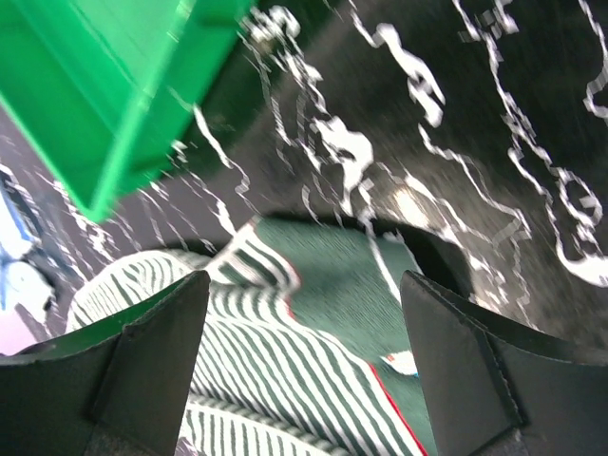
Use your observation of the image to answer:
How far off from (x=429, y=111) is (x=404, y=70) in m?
0.024

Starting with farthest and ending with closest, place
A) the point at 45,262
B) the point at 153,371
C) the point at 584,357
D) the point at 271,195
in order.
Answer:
the point at 45,262
the point at 271,195
the point at 153,371
the point at 584,357

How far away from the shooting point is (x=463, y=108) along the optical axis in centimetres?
17.4

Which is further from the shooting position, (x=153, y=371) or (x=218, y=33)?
(x=218, y=33)

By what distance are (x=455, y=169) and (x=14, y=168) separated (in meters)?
0.552

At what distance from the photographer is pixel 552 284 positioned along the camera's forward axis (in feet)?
0.595

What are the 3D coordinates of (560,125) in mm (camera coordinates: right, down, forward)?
(107, -45, 156)

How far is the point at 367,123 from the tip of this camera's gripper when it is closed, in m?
0.100

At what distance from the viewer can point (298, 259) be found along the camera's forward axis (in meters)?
0.246

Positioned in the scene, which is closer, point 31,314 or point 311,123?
point 311,123

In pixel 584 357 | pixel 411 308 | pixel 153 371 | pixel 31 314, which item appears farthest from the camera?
pixel 31 314

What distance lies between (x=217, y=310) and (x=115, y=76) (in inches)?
8.13

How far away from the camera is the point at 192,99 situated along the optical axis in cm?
25.0

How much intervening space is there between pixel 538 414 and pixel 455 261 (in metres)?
0.149

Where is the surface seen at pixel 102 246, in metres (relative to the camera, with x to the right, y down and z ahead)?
(-0.240, 0.017, 0.432)

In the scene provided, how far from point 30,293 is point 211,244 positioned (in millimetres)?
468

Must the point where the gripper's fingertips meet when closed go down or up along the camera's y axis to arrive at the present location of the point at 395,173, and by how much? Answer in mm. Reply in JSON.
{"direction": "up", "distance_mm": 52}

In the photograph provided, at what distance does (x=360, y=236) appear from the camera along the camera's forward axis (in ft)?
0.715

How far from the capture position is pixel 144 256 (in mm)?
366

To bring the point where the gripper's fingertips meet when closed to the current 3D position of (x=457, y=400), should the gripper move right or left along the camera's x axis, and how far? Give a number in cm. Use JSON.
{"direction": "right", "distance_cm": 4.0}

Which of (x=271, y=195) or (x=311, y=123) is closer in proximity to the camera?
(x=311, y=123)

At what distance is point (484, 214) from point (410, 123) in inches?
2.34

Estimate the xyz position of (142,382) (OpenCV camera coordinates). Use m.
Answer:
(-0.040, 0.037, 0.090)

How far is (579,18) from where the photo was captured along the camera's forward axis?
0.140m

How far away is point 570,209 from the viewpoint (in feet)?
0.542

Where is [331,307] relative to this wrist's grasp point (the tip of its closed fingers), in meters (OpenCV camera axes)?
(0.016, 0.026, 0.073)

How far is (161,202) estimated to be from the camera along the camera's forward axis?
0.333 m
